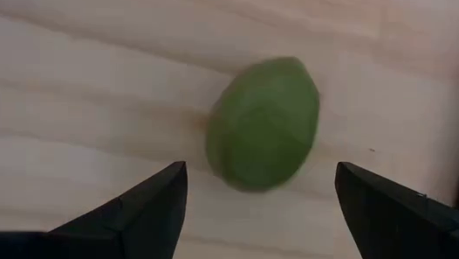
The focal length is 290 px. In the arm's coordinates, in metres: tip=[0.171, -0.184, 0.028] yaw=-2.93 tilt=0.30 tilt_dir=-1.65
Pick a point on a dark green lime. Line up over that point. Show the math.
Dark green lime: pixel (263, 123)
Going straight down, the gripper lands at: (266, 172)
Error right in the picture ~ -0.002 m
Error up in the picture ~ 0.019 m
Picture right, in the arm's axes = (cos(yaw), sin(yaw)) = (cos(-2.93), sin(-2.93)) = (-0.978, -0.210)
Picture up, in the arm's axes = (-sin(yaw), cos(yaw)) = (0.210, -0.978)
Move = error right * picture right + error up * picture up = -0.002 * (-0.978, -0.210) + 0.019 * (0.210, -0.978) = (0.006, -0.018) m
Goal = tip + move = (0.171, -0.184) + (0.006, -0.018) = (0.177, -0.202) m
Length of the move = sqrt(0.006**2 + (-0.018)**2) = 0.019 m
Lined up before moving (within 0.02 m)? 0.019 < 0.02, so yes
